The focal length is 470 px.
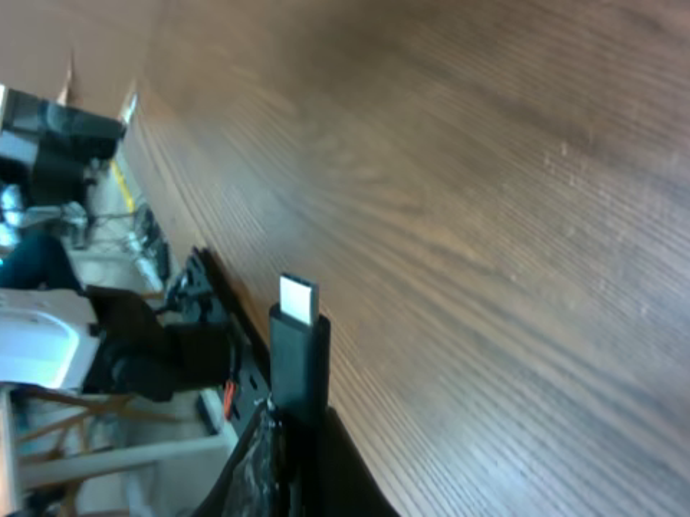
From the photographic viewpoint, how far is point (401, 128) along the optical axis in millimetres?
364

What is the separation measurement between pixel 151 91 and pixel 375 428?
65.9cm

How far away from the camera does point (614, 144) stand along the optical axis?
10.23 inches

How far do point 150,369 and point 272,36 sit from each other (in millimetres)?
372

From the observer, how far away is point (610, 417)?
249 mm

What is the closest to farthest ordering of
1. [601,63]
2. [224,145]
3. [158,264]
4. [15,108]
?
[601,63] → [224,145] → [158,264] → [15,108]

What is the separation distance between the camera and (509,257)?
0.965ft

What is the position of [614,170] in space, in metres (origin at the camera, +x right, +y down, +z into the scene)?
(0.143, -0.047, 0.259)

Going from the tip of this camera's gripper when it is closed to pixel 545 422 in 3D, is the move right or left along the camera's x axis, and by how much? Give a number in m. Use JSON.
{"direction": "right", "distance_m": 0.120}

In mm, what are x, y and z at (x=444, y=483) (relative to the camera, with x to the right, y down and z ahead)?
(64, 147, 309)

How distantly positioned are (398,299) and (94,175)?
4031mm

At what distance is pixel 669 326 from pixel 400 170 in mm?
197

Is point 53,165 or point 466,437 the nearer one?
point 466,437

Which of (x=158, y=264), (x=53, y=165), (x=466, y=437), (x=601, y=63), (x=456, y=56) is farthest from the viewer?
(x=53, y=165)

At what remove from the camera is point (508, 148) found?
302 millimetres

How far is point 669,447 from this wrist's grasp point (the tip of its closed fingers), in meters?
0.22

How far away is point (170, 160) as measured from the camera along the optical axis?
26.23 inches

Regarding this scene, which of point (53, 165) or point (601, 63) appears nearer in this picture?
point (601, 63)

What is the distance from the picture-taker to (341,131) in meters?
0.41

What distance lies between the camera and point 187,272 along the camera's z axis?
0.54 meters

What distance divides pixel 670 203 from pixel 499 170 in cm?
9.4

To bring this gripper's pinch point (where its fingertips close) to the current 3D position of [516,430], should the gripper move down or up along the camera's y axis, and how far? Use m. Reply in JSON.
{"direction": "down", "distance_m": 0.066}

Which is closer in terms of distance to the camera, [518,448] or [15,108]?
[518,448]

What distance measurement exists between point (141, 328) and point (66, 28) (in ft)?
2.02

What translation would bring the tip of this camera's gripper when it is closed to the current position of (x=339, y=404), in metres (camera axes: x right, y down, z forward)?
(0.003, 0.085, 0.287)

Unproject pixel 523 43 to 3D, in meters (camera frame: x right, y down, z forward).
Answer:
(0.112, -0.136, 0.301)

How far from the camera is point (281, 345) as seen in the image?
86mm
